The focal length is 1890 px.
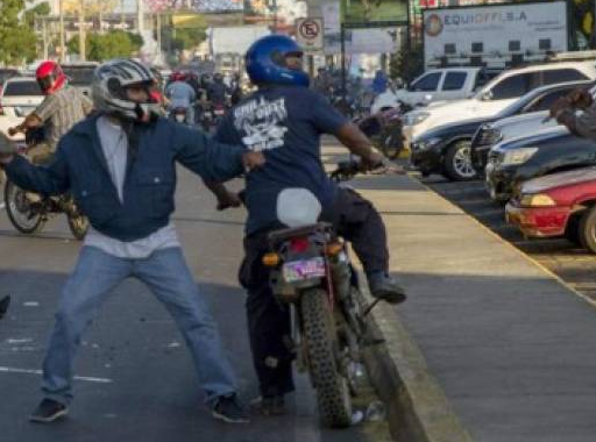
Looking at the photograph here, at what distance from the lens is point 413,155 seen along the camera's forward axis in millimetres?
30816

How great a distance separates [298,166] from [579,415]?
6.09 ft

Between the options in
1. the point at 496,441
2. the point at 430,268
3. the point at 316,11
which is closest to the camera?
the point at 496,441

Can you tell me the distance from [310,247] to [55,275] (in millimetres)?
7973

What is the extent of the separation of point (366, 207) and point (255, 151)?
88 centimetres

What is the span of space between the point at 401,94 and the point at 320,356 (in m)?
38.0

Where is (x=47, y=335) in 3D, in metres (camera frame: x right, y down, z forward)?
(-1.68, 0.77, 12.69)

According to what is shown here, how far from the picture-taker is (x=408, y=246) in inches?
702

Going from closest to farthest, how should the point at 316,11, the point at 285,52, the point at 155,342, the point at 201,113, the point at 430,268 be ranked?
the point at 285,52
the point at 155,342
the point at 430,268
the point at 201,113
the point at 316,11

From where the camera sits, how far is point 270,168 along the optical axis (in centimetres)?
919

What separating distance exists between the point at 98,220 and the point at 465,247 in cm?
861

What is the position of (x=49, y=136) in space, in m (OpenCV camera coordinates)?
(-2.49, -0.85, 18.99)

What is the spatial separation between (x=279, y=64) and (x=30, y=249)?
392 inches

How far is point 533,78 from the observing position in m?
35.1

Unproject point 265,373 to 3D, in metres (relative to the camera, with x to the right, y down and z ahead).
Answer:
(-0.16, 0.76, 9.41)

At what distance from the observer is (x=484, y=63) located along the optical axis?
55721 mm

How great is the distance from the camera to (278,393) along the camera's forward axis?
31.1ft

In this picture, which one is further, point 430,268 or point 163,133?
point 430,268

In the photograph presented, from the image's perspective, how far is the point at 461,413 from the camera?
28.3 ft

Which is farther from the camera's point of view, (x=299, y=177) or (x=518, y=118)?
(x=518, y=118)

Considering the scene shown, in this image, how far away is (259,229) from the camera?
30.1ft

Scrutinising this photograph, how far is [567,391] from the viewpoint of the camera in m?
9.15

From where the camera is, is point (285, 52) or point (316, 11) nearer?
point (285, 52)
